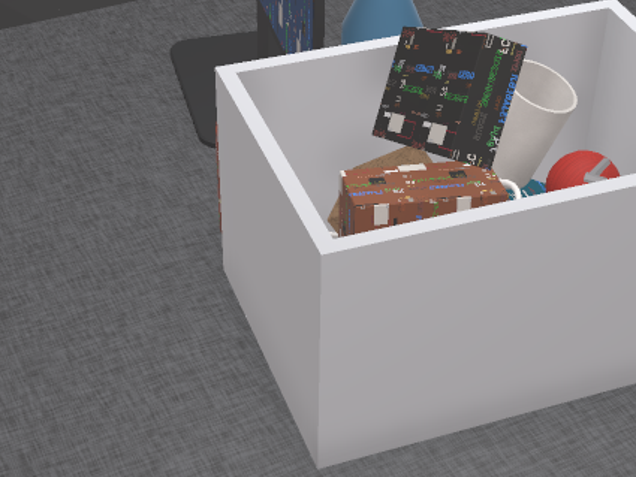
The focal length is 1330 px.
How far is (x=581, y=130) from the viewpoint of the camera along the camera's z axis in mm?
1274

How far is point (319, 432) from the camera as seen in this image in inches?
40.41

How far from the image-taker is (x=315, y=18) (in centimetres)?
115.7

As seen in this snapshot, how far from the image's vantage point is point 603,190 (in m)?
0.98

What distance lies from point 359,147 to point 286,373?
0.23 m

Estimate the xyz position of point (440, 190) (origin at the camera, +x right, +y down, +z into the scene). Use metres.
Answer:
(0.094, -0.037, 1.018)

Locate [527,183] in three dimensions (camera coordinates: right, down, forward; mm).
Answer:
(188, -50, 1184)

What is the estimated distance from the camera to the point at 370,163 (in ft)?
3.81

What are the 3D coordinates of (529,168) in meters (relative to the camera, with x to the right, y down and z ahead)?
(0.185, -0.062, 1.159)

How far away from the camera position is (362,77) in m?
1.15

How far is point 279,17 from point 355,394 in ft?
1.47

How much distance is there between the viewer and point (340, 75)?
113.6 cm

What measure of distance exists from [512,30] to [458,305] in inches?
11.88

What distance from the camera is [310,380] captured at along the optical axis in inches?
39.97

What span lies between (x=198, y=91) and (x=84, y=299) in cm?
34.5

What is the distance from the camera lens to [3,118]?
4.704 ft

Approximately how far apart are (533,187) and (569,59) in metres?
0.12
